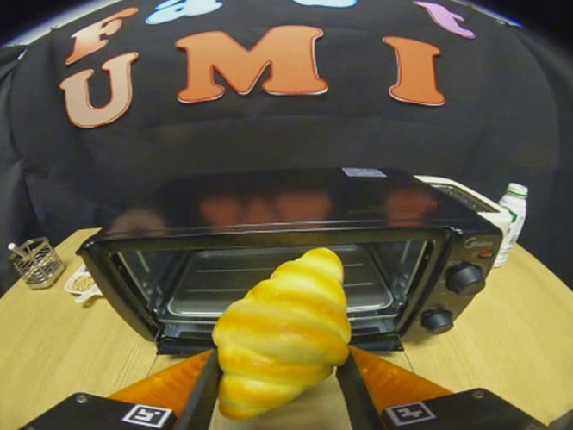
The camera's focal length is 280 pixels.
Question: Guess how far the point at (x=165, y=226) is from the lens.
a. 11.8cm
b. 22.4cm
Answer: b

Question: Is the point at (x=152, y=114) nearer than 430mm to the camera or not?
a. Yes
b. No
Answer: b

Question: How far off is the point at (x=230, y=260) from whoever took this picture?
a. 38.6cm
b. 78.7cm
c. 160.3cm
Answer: a

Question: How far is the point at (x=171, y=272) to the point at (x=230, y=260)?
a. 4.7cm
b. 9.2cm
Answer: b

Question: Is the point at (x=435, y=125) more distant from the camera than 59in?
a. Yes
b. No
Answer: b

